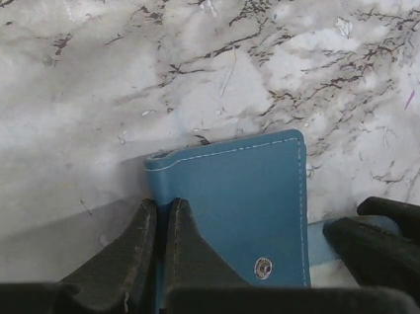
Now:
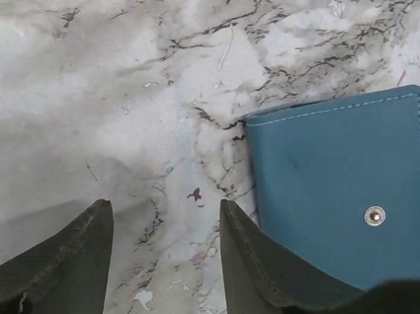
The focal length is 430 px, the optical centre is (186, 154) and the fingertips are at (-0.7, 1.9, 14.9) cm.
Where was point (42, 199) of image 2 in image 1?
[31, 237]
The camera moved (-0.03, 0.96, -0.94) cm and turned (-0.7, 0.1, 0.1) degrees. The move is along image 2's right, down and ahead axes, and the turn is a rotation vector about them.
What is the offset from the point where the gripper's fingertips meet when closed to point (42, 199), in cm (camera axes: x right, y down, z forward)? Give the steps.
Match in image 1: (31, 237)
Lens distortion: small
With the camera's turn undone = (31, 237) rotated by (0.7, -0.1, -0.1) degrees = (31, 232)
Parallax in y = 232 − 199 = 33 px
Pixels from centre = 232 − 154 = 78 px
Depth = (focal length × move down − pixels from centre × move ahead) / parallax = (430 × 0.96 − 78 × (-0.94)) / 33 = (412.8 − (-73.32)) / 33 = 486.12 / 33 = 14.7 cm
Right of the camera = (x − centre x) × depth / focal length = (42 − 186) × 14.7 / 430 = -4.9 cm
Down from the camera = (y − centre y) × depth / focal length = (199 − 154) × 14.7 / 430 = 1.5 cm
From the fingertips = (right, down, depth) − fingertips = (-4.9, 1.5, 14.7) − (-0.7, 1.9, 14.9) = (-4.2, -0.4, -0.2) cm
Would closing now pinch that exact spot? maybe
